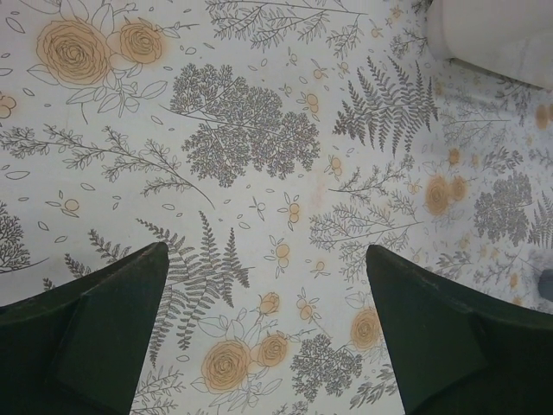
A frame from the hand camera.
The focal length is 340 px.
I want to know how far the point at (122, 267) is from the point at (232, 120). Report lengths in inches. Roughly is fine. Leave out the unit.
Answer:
7
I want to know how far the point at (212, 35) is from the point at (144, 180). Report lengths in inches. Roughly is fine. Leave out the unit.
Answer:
5
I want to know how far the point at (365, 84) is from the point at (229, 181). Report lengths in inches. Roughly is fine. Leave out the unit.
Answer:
7
